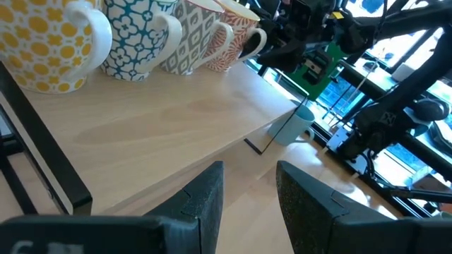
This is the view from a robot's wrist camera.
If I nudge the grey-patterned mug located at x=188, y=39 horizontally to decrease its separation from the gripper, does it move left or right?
right

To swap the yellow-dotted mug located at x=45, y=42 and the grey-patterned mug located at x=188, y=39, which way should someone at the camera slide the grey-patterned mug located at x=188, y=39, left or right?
left

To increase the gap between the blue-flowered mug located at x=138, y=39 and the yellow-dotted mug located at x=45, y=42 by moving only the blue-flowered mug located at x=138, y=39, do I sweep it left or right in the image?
right

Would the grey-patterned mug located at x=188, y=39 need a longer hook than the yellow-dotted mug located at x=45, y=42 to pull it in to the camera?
yes

